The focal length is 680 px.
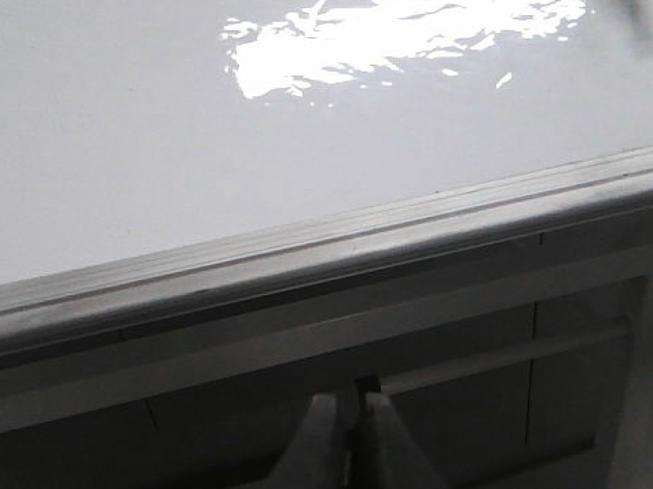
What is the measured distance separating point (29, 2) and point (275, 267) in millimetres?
132

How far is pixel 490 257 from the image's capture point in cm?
26.0

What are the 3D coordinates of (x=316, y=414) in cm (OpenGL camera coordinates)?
(-0.1, -2.6, -10.2)

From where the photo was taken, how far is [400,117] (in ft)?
0.836

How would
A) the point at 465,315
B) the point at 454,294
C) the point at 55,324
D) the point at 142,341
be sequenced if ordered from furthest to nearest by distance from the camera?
1. the point at 465,315
2. the point at 454,294
3. the point at 142,341
4. the point at 55,324

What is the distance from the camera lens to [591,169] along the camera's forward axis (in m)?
0.254

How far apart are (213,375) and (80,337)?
0.063m

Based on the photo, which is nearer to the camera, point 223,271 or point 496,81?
point 223,271

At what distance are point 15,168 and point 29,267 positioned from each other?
0.116 ft

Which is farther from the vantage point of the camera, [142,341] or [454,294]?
[454,294]

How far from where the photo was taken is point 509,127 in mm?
257

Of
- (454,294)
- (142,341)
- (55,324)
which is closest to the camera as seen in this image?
(55,324)

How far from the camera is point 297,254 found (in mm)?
238

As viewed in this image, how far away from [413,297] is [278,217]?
2.60 inches

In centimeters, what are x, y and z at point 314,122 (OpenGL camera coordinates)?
(-0.5, 4.5, -25.2)

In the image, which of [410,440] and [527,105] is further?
[527,105]

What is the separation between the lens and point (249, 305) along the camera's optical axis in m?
0.245

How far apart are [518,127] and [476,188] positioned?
3.1cm

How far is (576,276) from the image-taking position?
11.65 inches

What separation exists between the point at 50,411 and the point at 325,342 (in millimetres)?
110

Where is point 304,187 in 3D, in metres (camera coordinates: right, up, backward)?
(-0.008, 0.021, -0.247)

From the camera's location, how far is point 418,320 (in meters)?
0.291

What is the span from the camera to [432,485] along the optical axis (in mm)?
84
